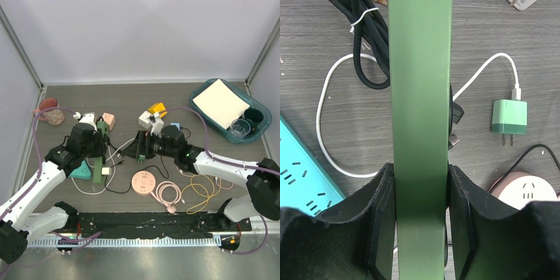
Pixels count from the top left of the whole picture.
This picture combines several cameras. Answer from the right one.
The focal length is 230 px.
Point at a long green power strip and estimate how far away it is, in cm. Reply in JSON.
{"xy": [419, 105], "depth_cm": 10.8}
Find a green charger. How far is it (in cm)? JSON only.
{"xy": [509, 117], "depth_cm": 29.6}
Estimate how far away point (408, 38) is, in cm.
9.9
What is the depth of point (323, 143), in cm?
27.1
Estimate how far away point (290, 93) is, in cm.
26.0
